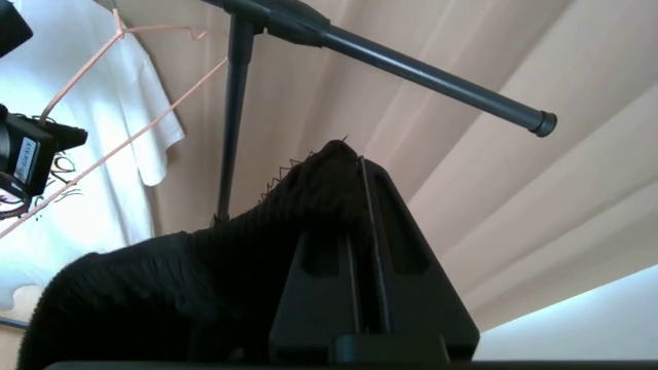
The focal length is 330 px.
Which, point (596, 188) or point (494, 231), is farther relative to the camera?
point (494, 231)

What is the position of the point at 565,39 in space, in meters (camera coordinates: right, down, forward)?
(0.335, -0.197, 0.457)

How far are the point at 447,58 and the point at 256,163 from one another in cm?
46.6

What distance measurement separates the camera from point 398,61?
0.306 metres

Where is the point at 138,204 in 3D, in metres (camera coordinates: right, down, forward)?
(-0.428, 0.052, 0.763)

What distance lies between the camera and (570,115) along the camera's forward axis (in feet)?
1.781

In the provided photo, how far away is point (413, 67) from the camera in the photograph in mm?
308

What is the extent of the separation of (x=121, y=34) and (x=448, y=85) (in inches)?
18.11

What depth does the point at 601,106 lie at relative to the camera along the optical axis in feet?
1.713

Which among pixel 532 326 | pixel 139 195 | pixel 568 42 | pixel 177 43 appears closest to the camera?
pixel 568 42

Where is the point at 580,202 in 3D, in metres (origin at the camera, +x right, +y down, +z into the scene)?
(0.531, 0.045, 0.683)

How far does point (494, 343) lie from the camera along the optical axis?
3.925ft

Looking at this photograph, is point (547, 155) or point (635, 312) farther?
point (635, 312)

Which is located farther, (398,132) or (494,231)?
(494,231)

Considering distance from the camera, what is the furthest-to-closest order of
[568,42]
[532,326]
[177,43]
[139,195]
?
[532,326], [139,195], [177,43], [568,42]

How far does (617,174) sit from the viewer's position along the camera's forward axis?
61.1 cm

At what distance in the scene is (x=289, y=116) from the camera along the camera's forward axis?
682 mm

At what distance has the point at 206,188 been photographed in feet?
3.182

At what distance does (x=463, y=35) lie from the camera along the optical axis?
1.630 ft

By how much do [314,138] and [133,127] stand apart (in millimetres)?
340

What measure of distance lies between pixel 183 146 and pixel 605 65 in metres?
0.818

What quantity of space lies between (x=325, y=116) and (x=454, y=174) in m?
0.290

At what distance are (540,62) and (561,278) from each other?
694 mm
